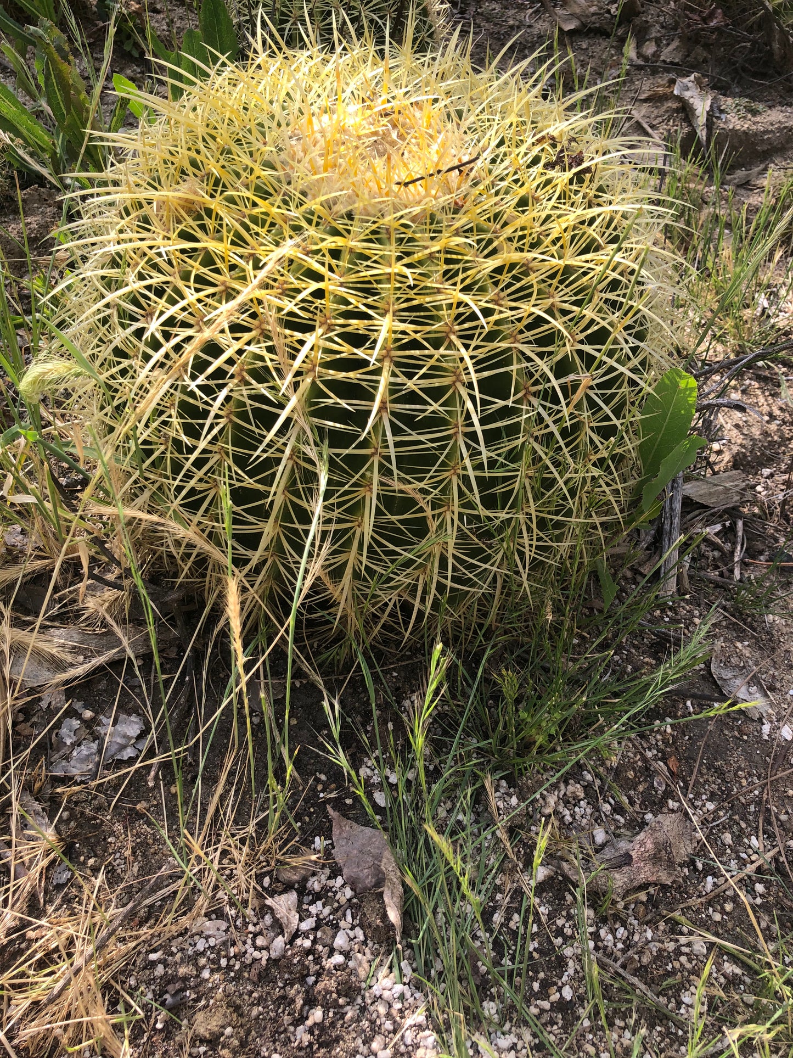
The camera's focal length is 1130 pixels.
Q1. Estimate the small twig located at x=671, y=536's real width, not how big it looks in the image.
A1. That'd be about 0.010 m.

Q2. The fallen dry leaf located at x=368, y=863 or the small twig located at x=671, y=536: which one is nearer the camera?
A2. The nearer one is the fallen dry leaf.

